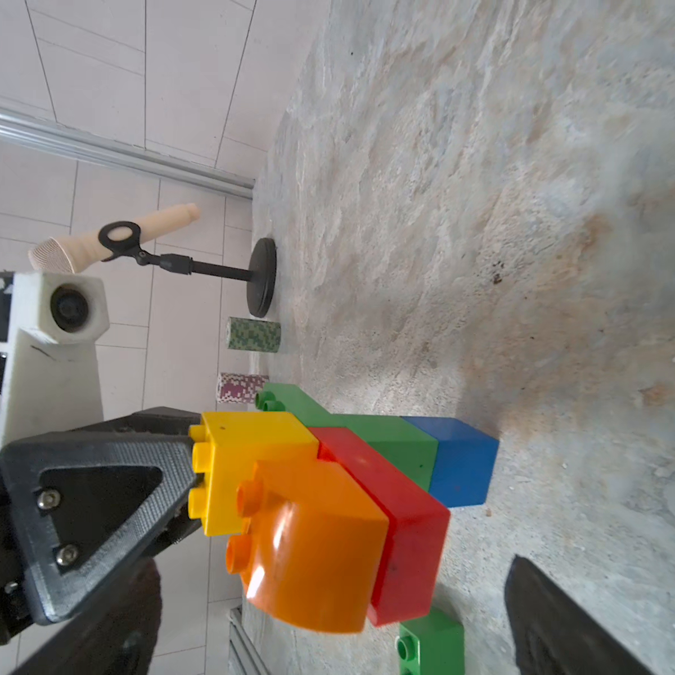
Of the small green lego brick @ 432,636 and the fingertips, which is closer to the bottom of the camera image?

The small green lego brick @ 432,636

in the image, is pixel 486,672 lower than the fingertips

Yes

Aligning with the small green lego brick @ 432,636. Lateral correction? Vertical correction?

Right 52 mm, down 113 mm

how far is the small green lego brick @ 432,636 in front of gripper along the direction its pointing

49 mm

